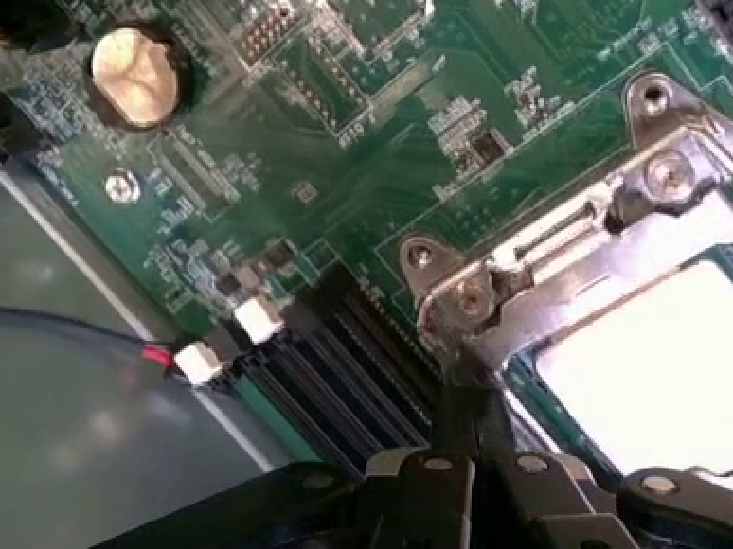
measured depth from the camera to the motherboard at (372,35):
14.2 centimetres
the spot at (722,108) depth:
12.8 centimetres
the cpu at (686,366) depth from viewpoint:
14.5 centimetres
